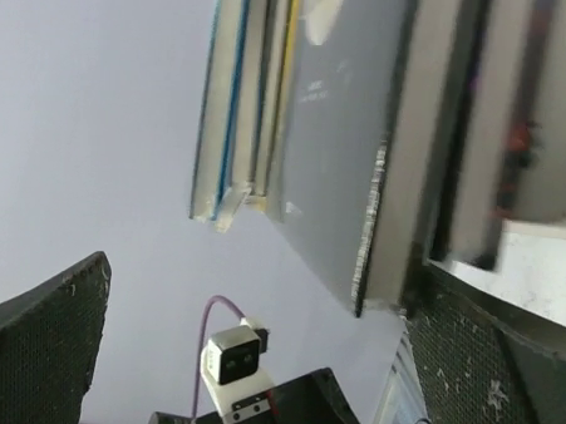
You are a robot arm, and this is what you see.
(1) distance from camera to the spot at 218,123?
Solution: Maybe 0.396 m.
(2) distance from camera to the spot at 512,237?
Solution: Maybe 0.657 m.
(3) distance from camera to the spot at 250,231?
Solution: Maybe 0.789 m.
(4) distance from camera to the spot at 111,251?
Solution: Maybe 0.766 m.
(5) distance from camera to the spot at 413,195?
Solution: Maybe 0.122 m.
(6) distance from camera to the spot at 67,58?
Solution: Maybe 0.648 m.
